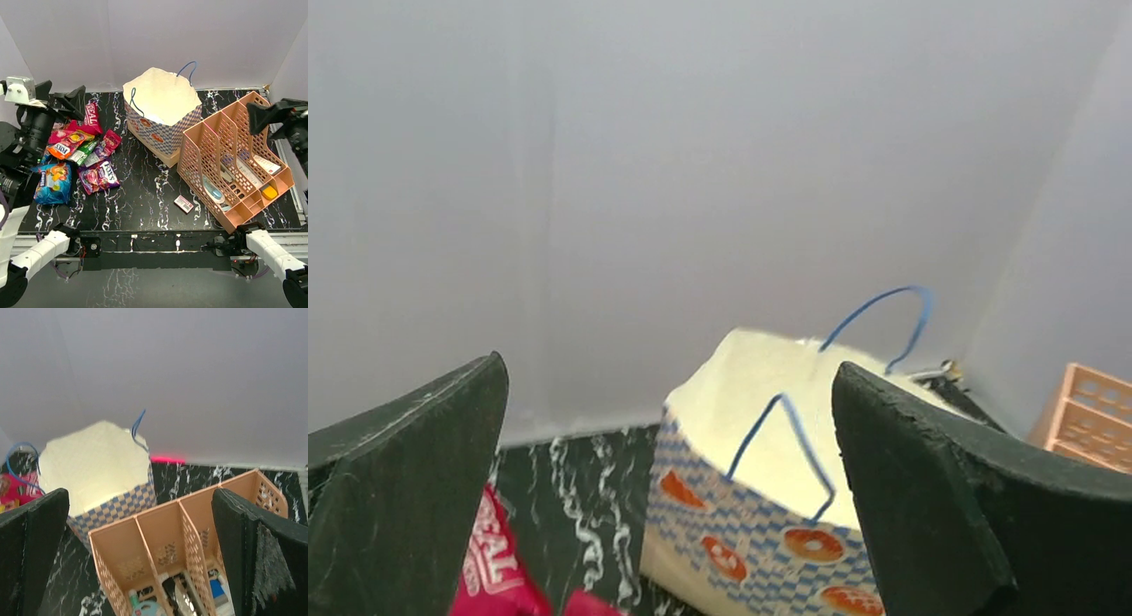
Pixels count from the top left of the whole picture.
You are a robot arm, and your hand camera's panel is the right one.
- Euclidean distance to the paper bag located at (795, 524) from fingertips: 32.1 centimeters.
